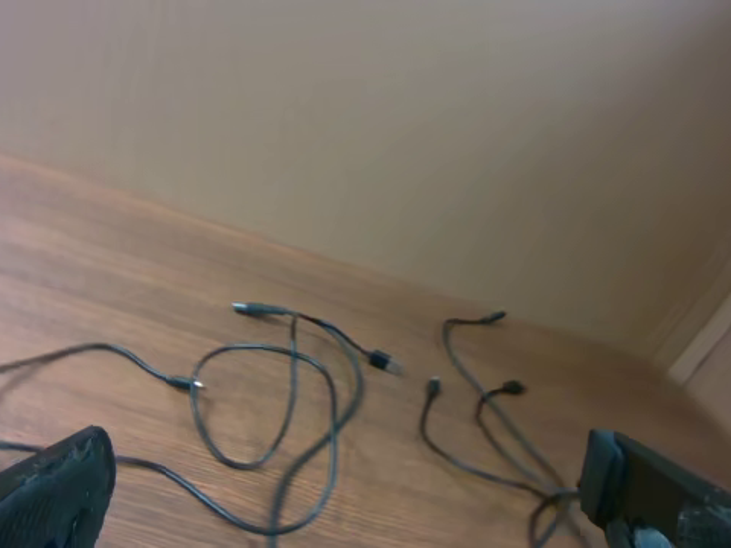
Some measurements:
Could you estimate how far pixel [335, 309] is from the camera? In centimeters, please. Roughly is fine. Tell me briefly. The distance between the lens and pixel [335, 309] is 53 centimeters.
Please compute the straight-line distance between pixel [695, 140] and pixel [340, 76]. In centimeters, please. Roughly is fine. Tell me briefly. The actual distance between pixel [695, 140] and pixel [340, 76] is close to 42 centimeters.
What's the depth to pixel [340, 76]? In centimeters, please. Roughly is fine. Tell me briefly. In this image, the depth of pixel [340, 76] is roughly 54 centimeters.
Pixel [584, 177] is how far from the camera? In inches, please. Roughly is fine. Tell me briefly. The z-distance from the camera to pixel [584, 177] is 23 inches.
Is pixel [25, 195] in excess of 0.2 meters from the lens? Yes.
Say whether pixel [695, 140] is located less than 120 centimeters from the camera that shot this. Yes.
